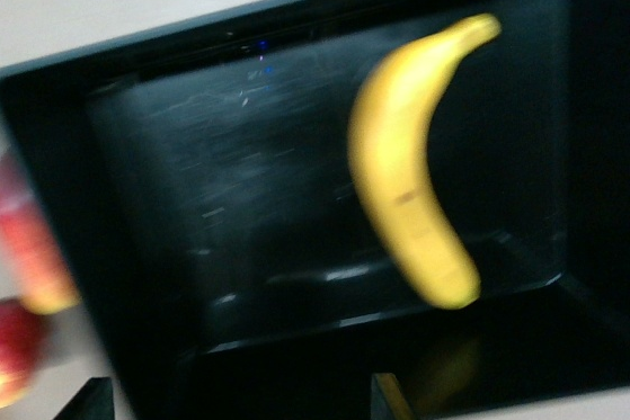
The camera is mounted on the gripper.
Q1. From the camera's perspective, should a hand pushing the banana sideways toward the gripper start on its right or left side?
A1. right

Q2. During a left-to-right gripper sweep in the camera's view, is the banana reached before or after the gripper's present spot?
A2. after

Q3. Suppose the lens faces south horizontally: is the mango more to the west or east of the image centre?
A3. east

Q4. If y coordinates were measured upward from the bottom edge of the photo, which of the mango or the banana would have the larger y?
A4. the banana

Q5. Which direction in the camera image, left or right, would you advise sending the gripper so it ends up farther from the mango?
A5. right

